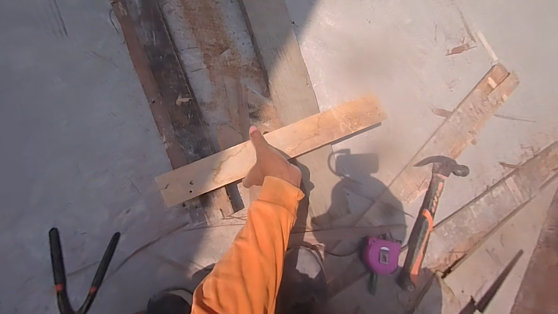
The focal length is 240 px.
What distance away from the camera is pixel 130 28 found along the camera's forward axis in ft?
1.690

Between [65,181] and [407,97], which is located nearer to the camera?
[65,181]

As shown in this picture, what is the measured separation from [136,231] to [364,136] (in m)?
0.563

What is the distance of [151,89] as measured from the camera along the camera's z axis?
0.526m

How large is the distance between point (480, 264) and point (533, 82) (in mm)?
486

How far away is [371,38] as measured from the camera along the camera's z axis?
1.968 ft

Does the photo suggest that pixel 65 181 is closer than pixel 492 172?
Yes

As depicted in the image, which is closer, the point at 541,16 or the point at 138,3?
the point at 138,3

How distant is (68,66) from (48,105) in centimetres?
9.1

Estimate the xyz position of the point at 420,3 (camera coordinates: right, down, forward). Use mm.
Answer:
(353, -382, 609)

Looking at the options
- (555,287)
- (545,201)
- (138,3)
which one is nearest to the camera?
(138,3)

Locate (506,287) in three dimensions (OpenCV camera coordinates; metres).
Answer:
(0.559, 0.321, 0.601)

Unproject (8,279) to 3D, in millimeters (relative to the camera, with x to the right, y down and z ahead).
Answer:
(-569, 257, 514)

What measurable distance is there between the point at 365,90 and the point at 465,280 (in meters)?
0.523

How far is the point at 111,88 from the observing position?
1.741 feet

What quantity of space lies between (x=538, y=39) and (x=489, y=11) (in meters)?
0.143

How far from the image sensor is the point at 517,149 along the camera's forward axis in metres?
0.642

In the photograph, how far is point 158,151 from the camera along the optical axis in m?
0.541

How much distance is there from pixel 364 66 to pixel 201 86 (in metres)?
0.392

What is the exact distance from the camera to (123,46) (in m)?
0.534

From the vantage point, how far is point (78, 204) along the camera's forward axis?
0.518 metres

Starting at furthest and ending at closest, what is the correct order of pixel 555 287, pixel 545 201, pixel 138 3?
1. pixel 545 201
2. pixel 555 287
3. pixel 138 3

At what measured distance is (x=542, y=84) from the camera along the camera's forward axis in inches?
24.92
